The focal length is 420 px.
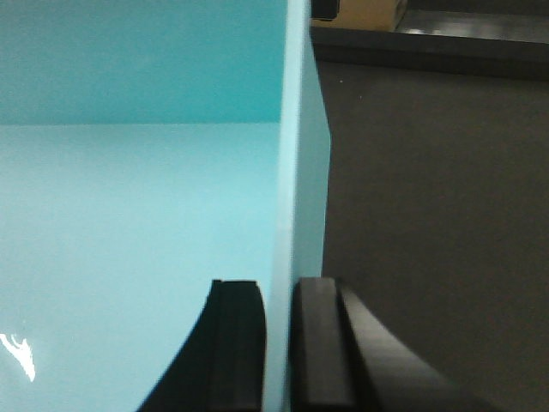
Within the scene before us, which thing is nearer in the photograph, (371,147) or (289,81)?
(289,81)

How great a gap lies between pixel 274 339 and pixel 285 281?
0.01 metres

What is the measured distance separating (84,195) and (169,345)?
0.297ft

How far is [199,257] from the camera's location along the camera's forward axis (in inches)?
8.88

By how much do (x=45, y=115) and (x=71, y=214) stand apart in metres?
0.06

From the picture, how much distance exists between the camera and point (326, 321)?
9.7 cm

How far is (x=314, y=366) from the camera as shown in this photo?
0.09 meters

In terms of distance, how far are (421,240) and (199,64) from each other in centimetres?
50.5

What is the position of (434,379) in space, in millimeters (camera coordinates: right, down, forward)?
(28, 32, 74)

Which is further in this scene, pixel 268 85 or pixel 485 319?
pixel 485 319

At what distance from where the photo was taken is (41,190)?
0.23m

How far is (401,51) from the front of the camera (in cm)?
82.8

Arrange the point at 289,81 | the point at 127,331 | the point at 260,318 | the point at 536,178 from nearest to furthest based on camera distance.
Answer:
the point at 260,318 → the point at 289,81 → the point at 127,331 → the point at 536,178

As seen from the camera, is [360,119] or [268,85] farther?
[360,119]

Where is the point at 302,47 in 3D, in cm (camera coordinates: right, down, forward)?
(0.8, -4.1, 12.1)

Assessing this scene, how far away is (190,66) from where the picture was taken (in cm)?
22.7

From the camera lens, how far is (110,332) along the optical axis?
0.22 m

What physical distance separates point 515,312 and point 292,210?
51.7cm

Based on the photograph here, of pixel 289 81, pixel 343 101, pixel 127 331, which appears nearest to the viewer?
pixel 289 81

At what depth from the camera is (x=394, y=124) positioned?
80.4 cm

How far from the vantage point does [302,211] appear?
13.1 centimetres

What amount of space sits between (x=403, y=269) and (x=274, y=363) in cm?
55.1

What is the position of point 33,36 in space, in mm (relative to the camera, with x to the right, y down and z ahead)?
(-125, -81, 223)
